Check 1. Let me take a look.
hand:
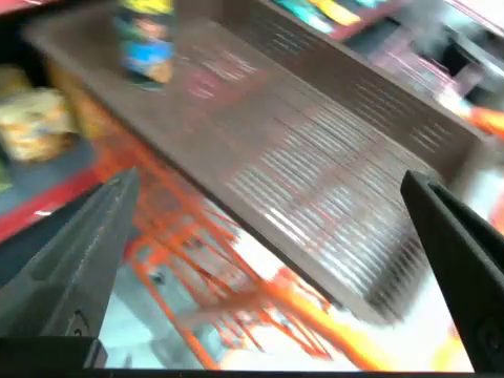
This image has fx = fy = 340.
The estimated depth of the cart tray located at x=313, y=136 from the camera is 532 mm.
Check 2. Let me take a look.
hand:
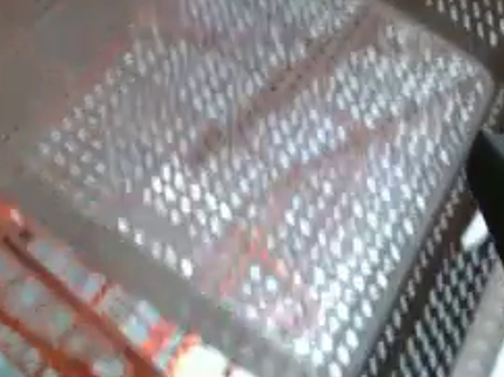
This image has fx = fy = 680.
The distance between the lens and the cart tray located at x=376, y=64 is 515 mm.
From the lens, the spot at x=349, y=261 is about 430 mm away.
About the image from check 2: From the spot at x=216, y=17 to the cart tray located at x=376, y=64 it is 124 mm.
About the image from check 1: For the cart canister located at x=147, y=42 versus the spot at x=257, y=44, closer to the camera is the cart canister located at x=147, y=42.
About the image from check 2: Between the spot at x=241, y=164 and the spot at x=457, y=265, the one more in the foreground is the spot at x=457, y=265.
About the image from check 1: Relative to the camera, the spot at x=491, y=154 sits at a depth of 439 mm.
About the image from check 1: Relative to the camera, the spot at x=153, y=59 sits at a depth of 463 mm.
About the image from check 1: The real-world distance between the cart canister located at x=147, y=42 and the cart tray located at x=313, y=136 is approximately 272 mm.
